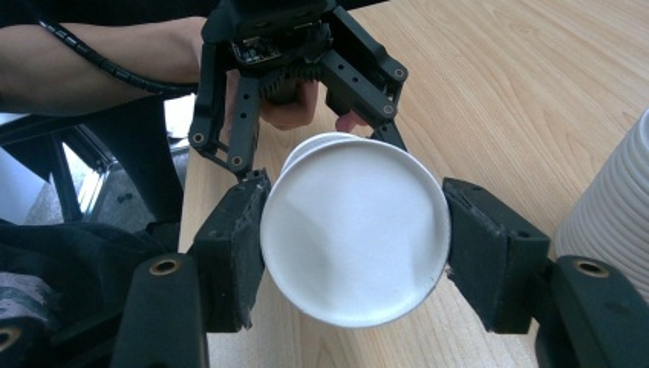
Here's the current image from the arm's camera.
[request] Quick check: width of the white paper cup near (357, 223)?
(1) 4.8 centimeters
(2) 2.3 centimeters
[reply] (1)
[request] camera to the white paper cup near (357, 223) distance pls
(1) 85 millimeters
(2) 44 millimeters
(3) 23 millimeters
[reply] (1)
